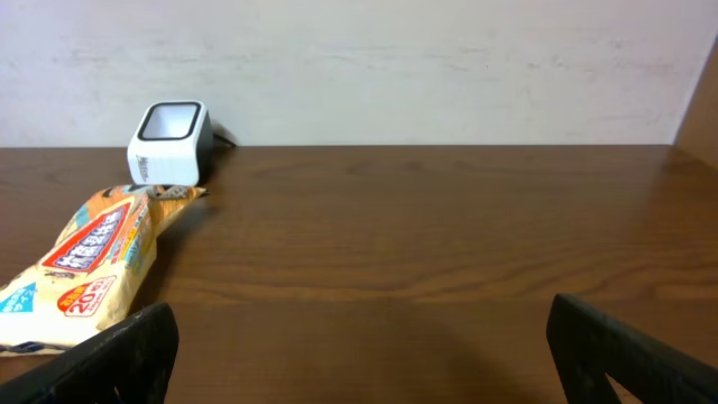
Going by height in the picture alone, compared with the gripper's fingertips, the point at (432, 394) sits lower.
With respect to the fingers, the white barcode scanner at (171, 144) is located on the left.
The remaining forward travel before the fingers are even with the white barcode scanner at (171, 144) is 0.37 metres.
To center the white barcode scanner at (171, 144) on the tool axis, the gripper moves 0.24 metres left and 0.05 metres down.
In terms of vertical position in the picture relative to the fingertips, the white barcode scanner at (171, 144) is further up.
